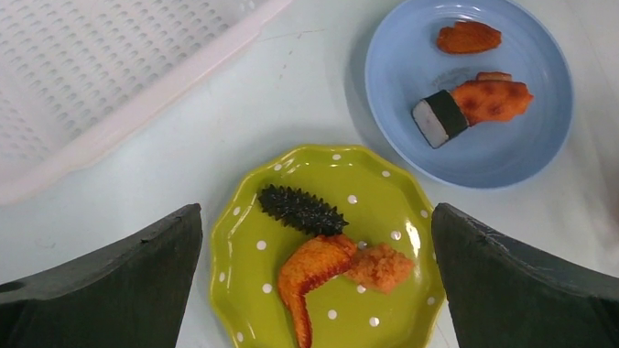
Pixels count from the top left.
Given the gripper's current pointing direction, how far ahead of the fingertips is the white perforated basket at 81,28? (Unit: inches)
9.4in
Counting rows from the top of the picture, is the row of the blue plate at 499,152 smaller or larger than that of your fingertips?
smaller
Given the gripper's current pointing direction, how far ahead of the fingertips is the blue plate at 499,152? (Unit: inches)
6.5in
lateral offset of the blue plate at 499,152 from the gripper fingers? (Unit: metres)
right 0.170m
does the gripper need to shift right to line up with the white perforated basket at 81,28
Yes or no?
no
